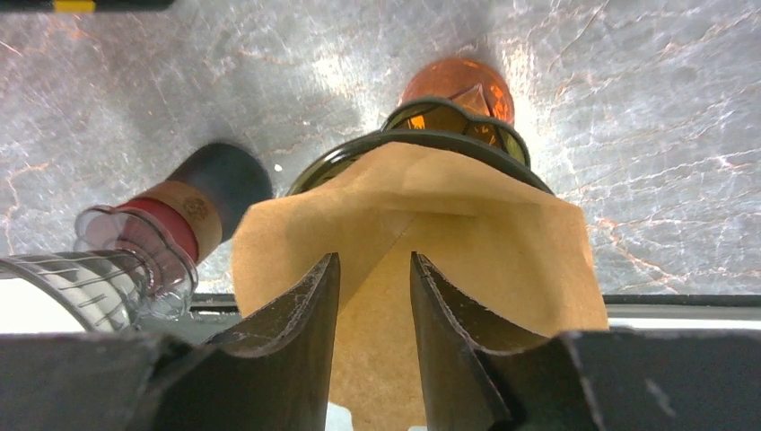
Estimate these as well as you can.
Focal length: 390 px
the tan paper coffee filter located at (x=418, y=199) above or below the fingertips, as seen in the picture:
Above
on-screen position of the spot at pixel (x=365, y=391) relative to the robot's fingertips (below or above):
Below
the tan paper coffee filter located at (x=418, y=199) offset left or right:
Right by 1.3cm
